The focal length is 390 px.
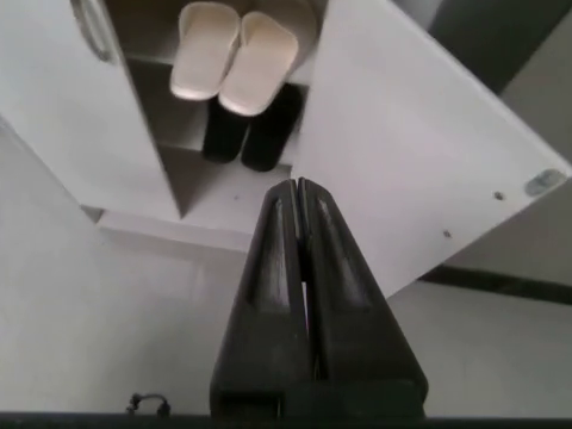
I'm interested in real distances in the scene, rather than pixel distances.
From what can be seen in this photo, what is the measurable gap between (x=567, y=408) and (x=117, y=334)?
43.21 inches

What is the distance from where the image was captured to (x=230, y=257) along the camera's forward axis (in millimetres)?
1021

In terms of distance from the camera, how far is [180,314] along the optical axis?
968 mm

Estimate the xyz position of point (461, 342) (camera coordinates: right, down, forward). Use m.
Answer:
(0.439, 0.323, 1.005)

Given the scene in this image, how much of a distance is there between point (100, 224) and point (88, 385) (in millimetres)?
401

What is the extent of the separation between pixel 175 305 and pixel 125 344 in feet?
0.484

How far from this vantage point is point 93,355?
923 mm

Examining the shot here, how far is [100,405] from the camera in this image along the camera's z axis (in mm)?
880

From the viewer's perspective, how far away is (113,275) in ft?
3.254

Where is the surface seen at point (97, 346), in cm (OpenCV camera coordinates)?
(-46.0, 32.0, 93.0)

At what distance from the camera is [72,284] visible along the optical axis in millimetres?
976

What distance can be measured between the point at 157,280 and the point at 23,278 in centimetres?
34.2

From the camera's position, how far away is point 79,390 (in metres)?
0.895

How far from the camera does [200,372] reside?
91.5cm
